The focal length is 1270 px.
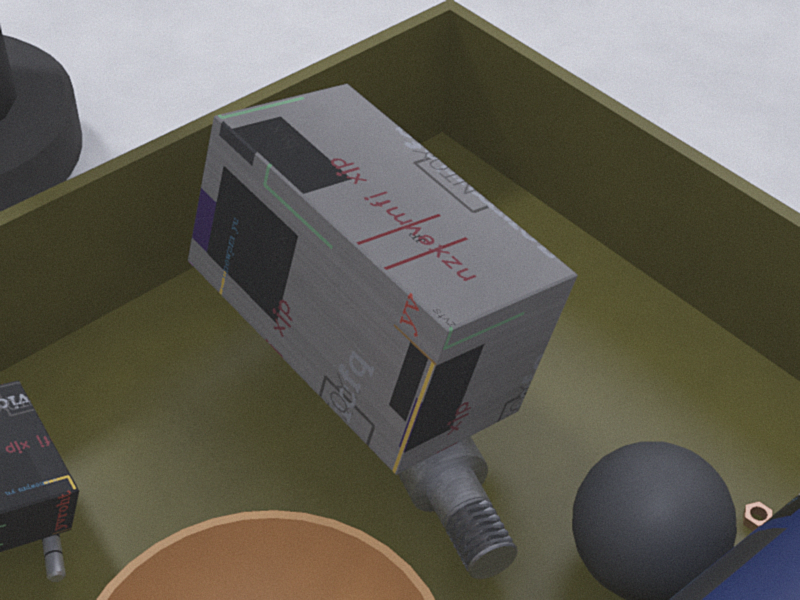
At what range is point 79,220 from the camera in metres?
0.506

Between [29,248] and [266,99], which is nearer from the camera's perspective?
[29,248]

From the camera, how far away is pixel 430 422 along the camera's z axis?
0.436 metres

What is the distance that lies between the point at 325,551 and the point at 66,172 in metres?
0.265

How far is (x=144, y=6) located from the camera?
723 millimetres

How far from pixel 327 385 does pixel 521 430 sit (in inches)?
3.64

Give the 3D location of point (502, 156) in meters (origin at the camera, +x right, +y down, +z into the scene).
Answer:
(0.050, -0.070, 0.615)

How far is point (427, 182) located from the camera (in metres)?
0.462

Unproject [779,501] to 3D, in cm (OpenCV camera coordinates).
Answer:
(14.6, 7.8, 48.8)

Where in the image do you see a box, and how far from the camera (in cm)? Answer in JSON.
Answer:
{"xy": [374, 271], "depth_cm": 42.0}

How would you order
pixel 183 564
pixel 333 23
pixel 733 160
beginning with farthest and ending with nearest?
1. pixel 333 23
2. pixel 733 160
3. pixel 183 564

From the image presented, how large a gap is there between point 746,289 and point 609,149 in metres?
0.085

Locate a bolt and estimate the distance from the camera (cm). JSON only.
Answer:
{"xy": [462, 507], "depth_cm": 45.2}

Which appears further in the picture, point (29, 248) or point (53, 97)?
point (53, 97)

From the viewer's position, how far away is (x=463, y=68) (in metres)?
0.605

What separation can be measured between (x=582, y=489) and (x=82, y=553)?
0.183m

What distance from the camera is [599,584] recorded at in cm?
46.0

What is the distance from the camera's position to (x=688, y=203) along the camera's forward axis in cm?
53.2

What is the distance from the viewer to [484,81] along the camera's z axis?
598 mm
